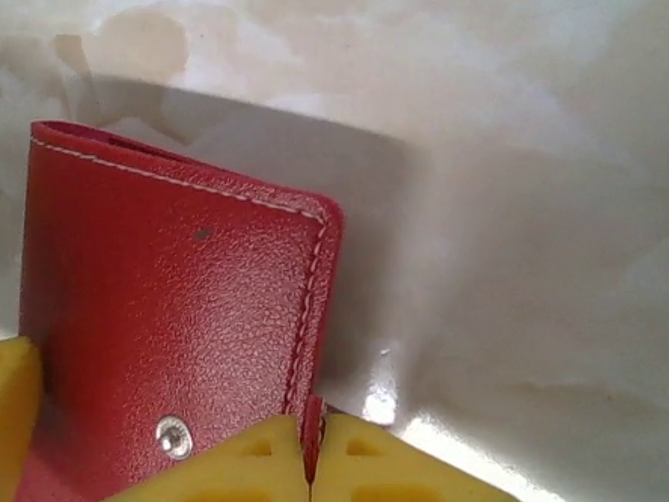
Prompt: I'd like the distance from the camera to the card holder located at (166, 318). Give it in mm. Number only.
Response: 112

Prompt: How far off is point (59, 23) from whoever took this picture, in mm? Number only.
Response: 134

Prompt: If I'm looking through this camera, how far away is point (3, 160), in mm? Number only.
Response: 150

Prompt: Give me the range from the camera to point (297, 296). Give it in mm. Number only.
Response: 100

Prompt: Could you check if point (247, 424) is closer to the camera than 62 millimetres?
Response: No

